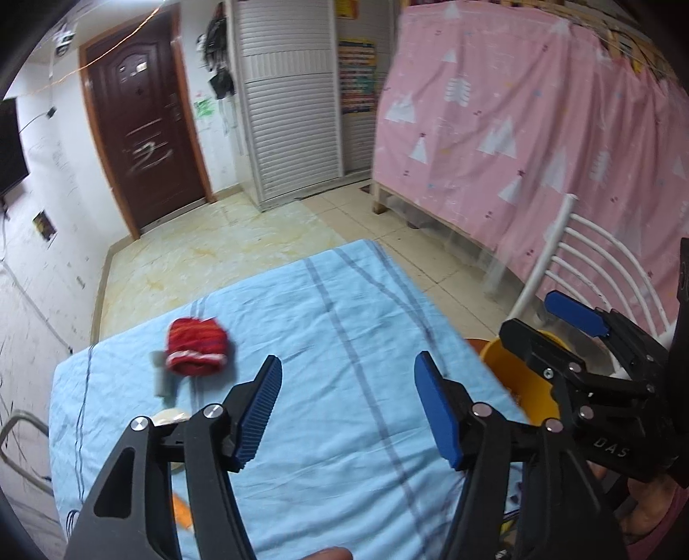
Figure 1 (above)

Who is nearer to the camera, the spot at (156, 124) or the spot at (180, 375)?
The spot at (180, 375) sits closer.
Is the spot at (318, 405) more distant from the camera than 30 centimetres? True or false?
false
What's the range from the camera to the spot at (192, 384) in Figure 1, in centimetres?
Somewhere near 23.4 centimetres.
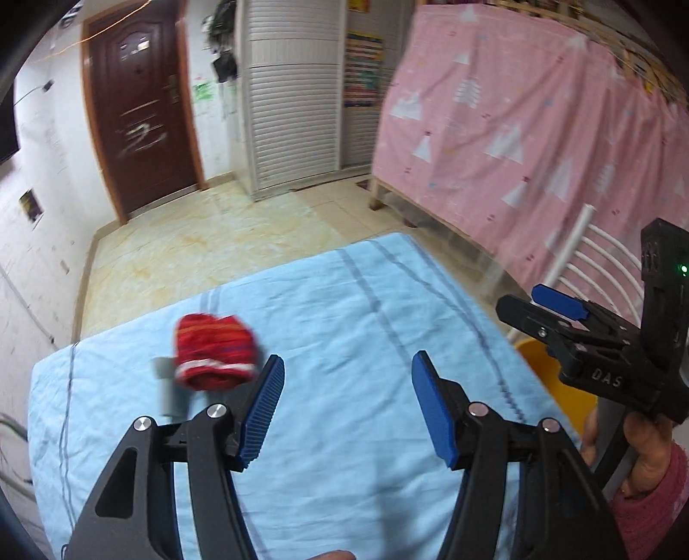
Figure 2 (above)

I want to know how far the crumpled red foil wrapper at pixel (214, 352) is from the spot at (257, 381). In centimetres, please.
That's roughly 12.0 centimetres.
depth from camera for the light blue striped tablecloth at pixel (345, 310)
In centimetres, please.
It's 25.4 centimetres away.
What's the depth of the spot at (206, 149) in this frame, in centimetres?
Its depth is about 181.9 centimetres.
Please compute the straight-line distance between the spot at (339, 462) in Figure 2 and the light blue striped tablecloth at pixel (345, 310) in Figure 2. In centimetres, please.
Best guess: 13.9 centimetres.
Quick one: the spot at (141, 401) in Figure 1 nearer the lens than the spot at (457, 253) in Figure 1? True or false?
true
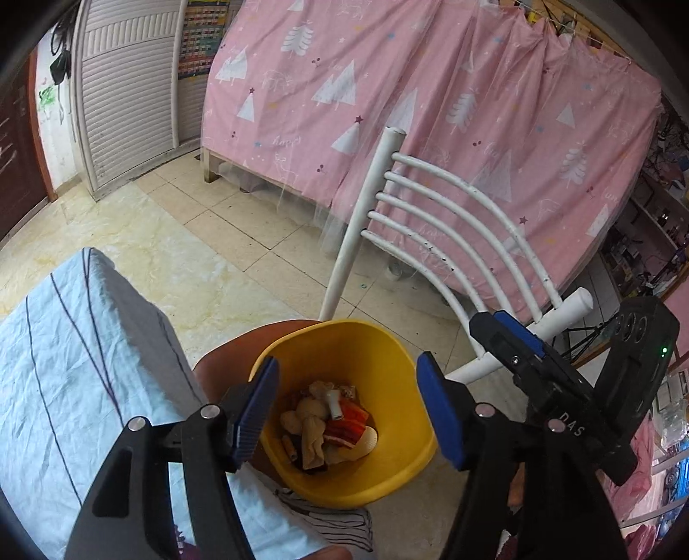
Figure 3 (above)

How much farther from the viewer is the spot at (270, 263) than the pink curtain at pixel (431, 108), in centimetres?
The spot at (270, 263) sits 46.0 centimetres further back.
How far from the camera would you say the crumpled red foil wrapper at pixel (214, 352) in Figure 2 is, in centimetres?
About 19.0 centimetres from the camera.
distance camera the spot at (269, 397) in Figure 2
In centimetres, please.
Roughly 9.6 centimetres from the viewpoint.
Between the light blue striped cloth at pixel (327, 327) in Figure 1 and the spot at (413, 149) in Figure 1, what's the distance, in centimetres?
It's about 138.4 centimetres.
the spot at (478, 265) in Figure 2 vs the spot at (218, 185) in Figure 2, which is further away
The farther one is the spot at (218, 185) in Figure 2.
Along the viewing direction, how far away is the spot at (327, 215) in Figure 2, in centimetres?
174.4 centimetres, roughly.
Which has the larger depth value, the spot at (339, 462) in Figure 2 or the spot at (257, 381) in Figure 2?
The more distant is the spot at (339, 462) in Figure 2.
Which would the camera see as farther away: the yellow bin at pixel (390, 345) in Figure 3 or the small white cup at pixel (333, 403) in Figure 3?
The small white cup is further away.
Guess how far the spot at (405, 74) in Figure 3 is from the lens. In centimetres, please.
It's 71.9 centimetres away.
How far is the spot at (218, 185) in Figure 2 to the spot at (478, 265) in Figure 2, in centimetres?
Straight line: 220.0 centimetres.
